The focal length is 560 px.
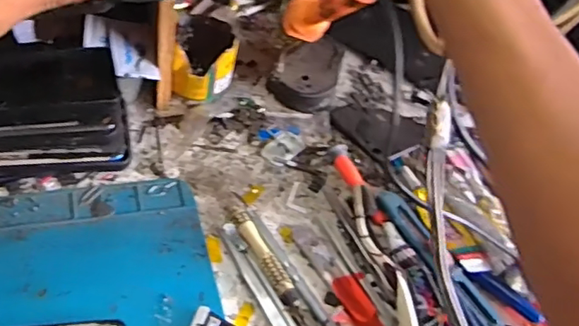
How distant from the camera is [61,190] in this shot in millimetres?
443

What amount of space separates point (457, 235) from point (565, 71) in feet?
0.751

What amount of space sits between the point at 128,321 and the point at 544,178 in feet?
0.883

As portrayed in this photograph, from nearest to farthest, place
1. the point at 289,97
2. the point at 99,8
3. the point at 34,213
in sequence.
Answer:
1. the point at 99,8
2. the point at 34,213
3. the point at 289,97

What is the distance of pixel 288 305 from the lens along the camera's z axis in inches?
16.57

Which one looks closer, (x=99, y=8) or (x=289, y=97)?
(x=99, y=8)

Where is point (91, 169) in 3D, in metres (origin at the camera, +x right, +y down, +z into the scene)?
(-0.174, 0.005, 0.463)

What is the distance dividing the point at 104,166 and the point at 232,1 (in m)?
0.266

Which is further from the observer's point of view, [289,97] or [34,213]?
[289,97]

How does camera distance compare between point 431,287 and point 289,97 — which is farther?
point 289,97

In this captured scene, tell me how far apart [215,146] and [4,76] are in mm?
195

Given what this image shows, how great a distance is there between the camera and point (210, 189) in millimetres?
481

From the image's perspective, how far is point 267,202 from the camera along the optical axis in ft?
1.592

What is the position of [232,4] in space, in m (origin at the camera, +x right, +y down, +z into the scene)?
(-0.068, -0.176, 0.634)

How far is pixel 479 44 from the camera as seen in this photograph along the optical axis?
29.3cm

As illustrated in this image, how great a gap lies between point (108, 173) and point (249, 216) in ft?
0.421

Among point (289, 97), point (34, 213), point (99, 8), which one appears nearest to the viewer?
point (99, 8)

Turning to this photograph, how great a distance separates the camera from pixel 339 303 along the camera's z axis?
0.435 meters

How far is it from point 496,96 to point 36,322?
0.321 metres

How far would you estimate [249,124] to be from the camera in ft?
1.764

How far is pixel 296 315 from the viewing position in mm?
418

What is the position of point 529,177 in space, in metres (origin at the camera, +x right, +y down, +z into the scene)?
(0.106, 0.007, 0.290)

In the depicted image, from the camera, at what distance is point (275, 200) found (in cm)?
48.8
